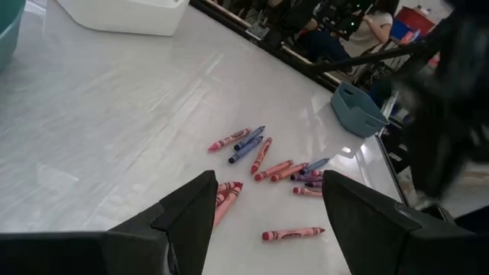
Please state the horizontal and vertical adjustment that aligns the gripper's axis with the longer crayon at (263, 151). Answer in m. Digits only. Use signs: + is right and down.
[0.014, 0.085]
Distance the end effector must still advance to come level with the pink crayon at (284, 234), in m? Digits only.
0.123
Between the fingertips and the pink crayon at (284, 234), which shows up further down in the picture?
the pink crayon at (284, 234)
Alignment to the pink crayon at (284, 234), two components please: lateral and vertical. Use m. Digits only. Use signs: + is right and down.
[0.031, 0.134]
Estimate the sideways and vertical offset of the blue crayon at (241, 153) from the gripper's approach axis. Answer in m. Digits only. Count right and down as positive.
[-0.017, 0.075]
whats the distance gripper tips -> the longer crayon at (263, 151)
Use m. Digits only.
0.255
